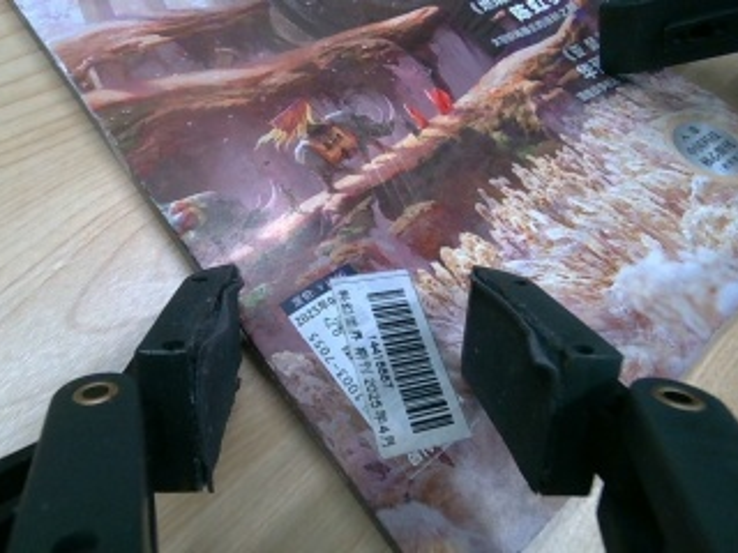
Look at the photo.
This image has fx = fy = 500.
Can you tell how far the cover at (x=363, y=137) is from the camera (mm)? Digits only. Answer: 138
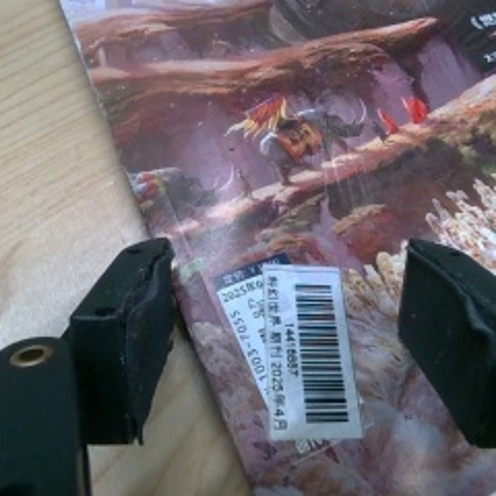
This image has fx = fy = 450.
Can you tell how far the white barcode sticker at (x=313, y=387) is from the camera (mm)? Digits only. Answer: 90
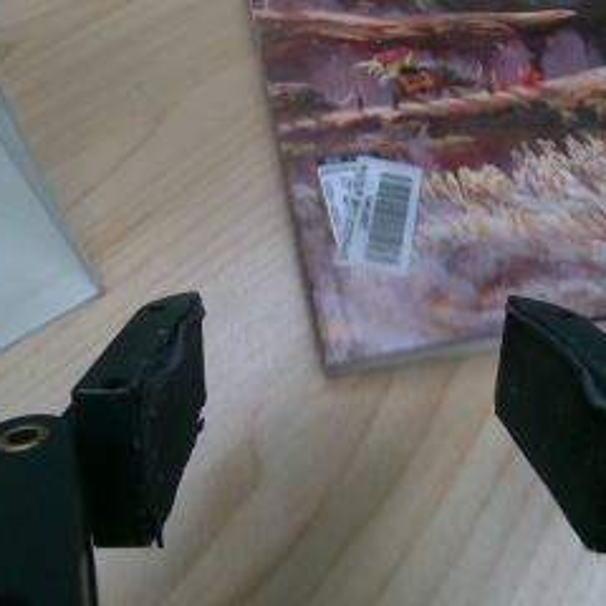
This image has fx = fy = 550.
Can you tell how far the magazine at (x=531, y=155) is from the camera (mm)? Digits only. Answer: 169
